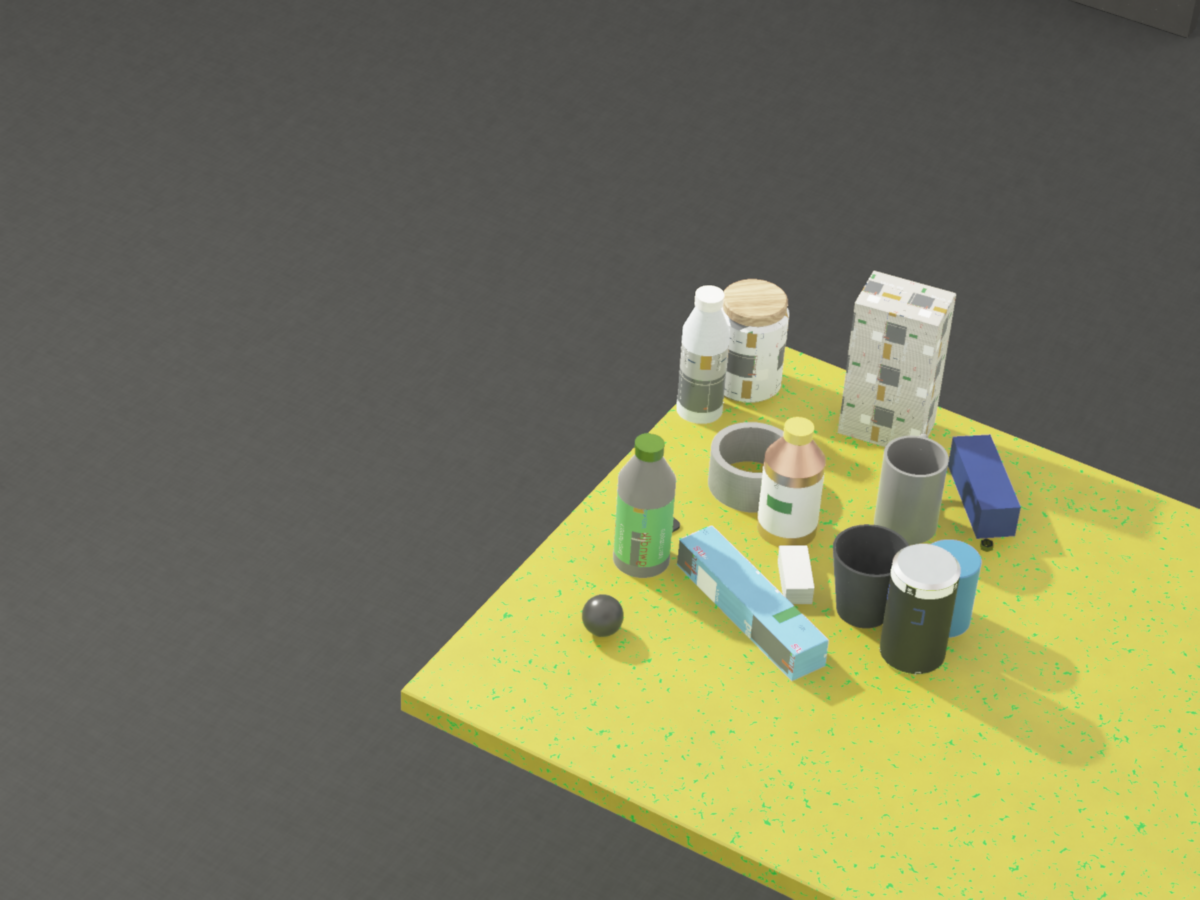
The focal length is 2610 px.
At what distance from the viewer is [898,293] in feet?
9.109

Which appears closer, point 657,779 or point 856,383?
point 657,779

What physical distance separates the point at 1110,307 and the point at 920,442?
1562 millimetres

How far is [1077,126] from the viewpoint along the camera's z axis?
4611mm

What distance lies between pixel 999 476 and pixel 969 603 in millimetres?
207

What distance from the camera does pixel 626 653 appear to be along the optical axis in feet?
8.510

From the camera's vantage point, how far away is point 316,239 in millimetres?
4243

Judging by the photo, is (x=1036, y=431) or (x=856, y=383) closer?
(x=856, y=383)

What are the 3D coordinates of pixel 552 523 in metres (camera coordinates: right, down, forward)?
(-0.068, 0.105, 3.735)

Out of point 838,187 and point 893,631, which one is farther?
point 838,187

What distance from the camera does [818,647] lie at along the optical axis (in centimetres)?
256.7

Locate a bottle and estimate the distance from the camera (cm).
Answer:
[644,510], 262.1 cm

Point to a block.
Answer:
[796, 574]

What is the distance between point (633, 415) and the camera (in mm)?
3931

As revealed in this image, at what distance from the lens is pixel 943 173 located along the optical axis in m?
4.476

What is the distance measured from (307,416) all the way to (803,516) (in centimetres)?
136.4

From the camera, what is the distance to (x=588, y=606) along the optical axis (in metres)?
2.590

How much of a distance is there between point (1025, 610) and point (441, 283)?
1702mm

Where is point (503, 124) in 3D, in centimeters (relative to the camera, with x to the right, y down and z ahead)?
(-16.7, -56.4, 453.1)
